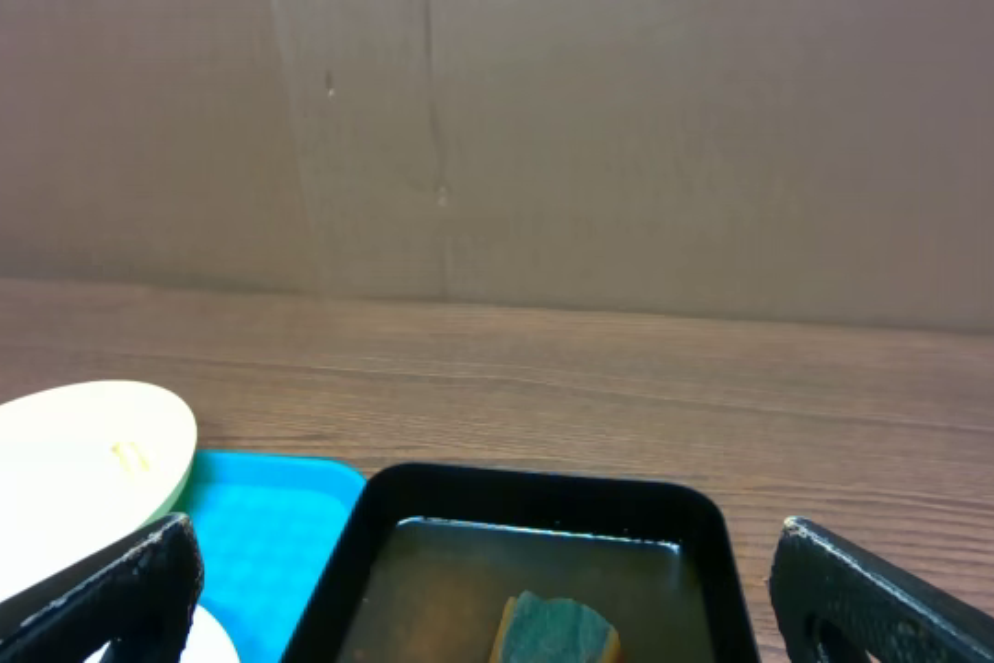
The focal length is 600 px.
> Would a gripper nudging the white plate at pixel (43, 477) straight to the image's closest side edge push it left or right?
left
> Which side of the white plate at pixel (43, 477) do I nudge, left or right, so it ends up closer to the middle of the image?
left
